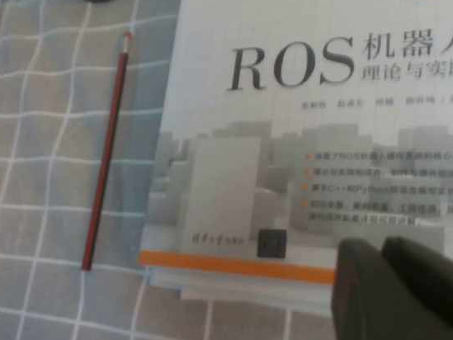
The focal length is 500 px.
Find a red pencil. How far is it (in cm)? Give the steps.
Pixel: (107, 151)
Edges: (85, 270), (128, 31)
Span in pixels = sqrt((128 - 85)^2 + (270 - 31)^2) = 243 px
Physical span ≈ 19.0 cm
Distance from the camera = focal length * physical span / span in pixels = 500 * 19.0 / 243 = 39.1 cm
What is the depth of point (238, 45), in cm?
30.4
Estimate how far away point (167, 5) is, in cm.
39.1
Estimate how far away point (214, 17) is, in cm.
31.8
